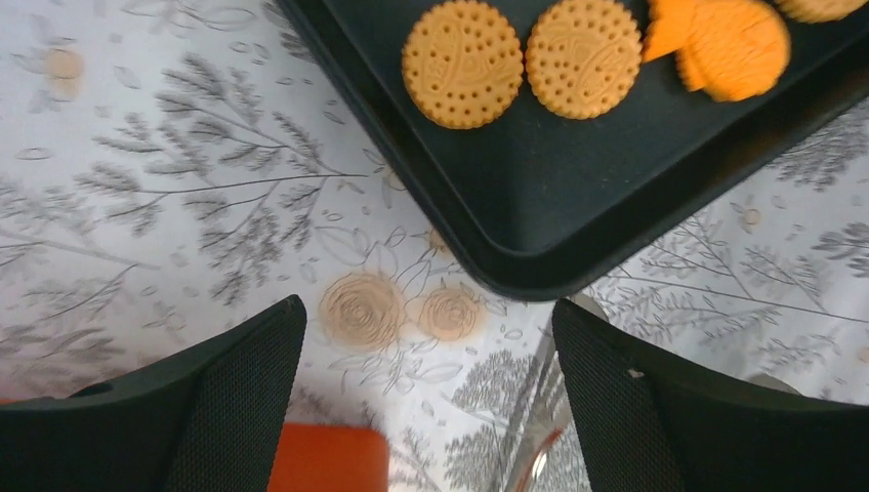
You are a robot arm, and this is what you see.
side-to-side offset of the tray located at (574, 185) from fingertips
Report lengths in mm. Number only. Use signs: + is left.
-64

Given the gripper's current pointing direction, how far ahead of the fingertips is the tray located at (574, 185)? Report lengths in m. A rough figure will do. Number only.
0.07

